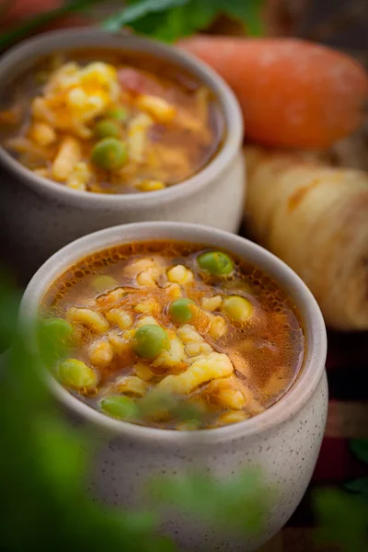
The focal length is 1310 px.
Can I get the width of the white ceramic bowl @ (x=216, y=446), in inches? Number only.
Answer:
3.6
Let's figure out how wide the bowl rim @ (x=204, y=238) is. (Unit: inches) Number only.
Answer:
3.4
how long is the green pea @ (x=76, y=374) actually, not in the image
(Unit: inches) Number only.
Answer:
0.4
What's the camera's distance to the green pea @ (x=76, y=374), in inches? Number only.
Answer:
13.6
